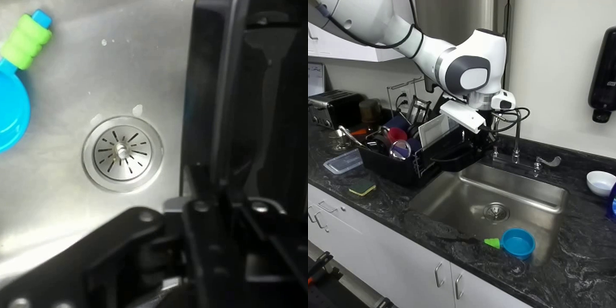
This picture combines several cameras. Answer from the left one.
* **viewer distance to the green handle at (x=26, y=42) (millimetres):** 419
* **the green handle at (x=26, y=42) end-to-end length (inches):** 2.0
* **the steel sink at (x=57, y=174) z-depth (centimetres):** 54.5
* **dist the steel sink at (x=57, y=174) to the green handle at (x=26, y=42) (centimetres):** 19.8
